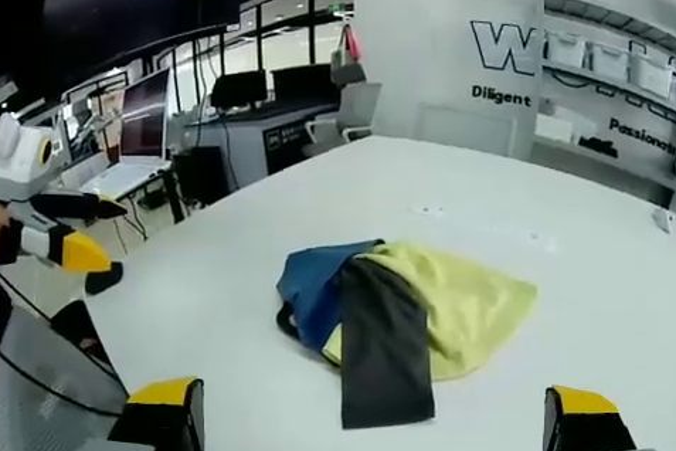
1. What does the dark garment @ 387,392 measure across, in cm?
8.8 cm
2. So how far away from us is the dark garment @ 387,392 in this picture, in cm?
26.7 cm
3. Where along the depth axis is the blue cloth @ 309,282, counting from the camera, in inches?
13.2 in
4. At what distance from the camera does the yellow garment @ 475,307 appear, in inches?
14.1 in
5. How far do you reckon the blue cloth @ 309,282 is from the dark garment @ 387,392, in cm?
14.8 cm
